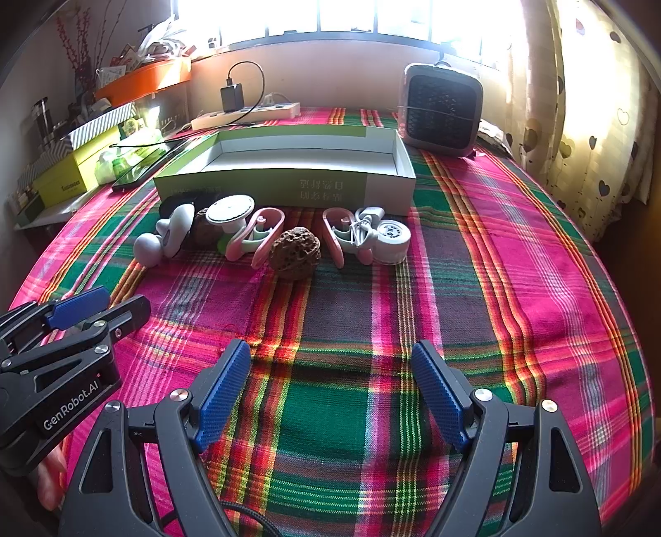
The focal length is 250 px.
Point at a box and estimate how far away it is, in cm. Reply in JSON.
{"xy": [359, 176], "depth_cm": 17.6}
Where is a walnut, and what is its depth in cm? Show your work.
Pixel: (294, 256)
Opposite edges: (277, 275), (313, 235)
Size in pixels = √((313 − 277)² + (275 − 235)²) = 54 px
Actual size ≈ 3.1 cm
Distance from the camera = focal length × actual size / size in pixels = 250 × 3.1 / 54 = 14.4 cm
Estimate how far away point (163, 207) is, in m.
0.186
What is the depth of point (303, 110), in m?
0.517
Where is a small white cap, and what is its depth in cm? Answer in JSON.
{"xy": [391, 248], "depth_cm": 15.2}
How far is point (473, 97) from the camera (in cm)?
23.1
